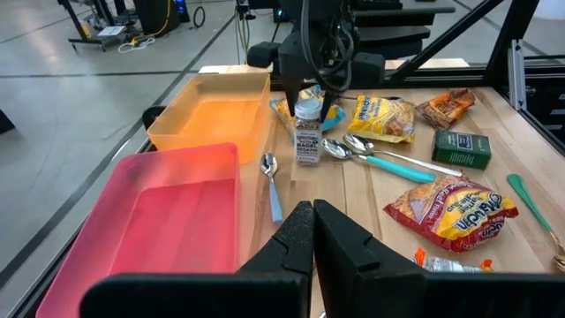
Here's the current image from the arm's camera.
Would lining up on the dark green box at pixel column 460, row 147 mean heading right? Answer: Yes.
Can you see if the pink bin at pixel column 168, row 210 is left of the fingertips? Answer: Yes.
For alignment with the light blue handle at pixel column 273, row 184, what lateral step should the arm take (centimetres)? No need to be exact. Tell me briefly. Answer: Just about 3cm to the left.
How far away from the viewer does the small upright spice jar at pixel column 307, row 132 sit (centimetres)? No need to be exact. Tell me briefly. Answer: Approximately 45cm.
Distance from the jaw tips to the pink bin at pixel column 168, row 210 along the approach axis (centimetres)? No need to be exact. Tell me briefly. Answer: Roughly 29cm.
